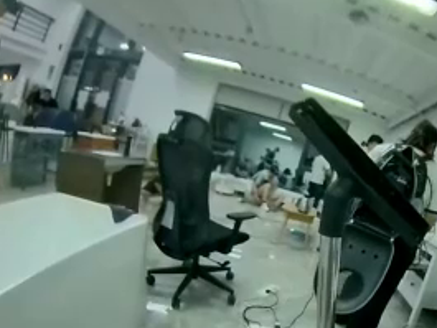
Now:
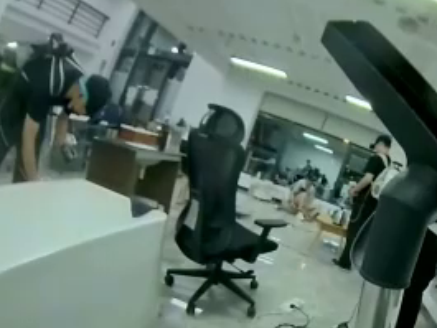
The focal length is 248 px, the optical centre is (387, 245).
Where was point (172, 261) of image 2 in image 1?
[152, 261]
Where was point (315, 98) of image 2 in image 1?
[270, 86]
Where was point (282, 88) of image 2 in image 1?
[236, 78]
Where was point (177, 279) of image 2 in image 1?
[158, 278]
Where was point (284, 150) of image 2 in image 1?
[242, 141]
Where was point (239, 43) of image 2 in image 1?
[192, 38]
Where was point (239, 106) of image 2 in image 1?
[197, 103]
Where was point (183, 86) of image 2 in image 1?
[135, 85]
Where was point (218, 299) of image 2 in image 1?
[198, 291]
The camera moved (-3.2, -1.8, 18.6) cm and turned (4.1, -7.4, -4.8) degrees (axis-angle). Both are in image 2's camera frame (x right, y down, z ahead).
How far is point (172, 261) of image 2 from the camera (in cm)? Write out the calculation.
Match in image 1: (152, 261)
Lens distortion: too large to triangulate
Depth ≈ 155.0 cm
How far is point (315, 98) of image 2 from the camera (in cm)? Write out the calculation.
Match in image 1: (270, 86)
Lens distortion: too large to triangulate
Depth ≈ 438.6 cm
